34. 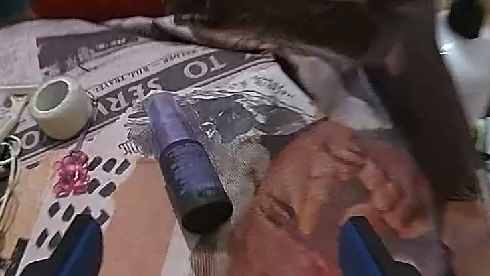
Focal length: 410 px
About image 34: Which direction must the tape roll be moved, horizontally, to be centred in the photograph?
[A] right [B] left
A
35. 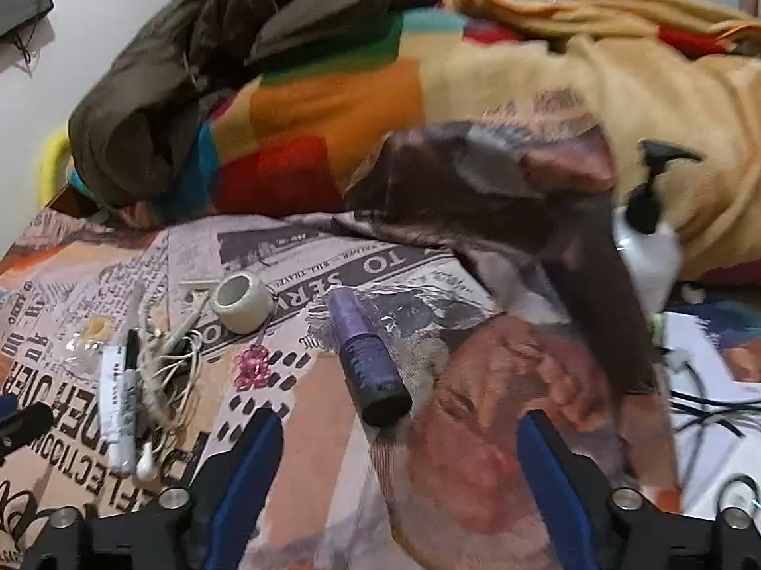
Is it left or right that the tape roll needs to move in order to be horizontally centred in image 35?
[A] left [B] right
B
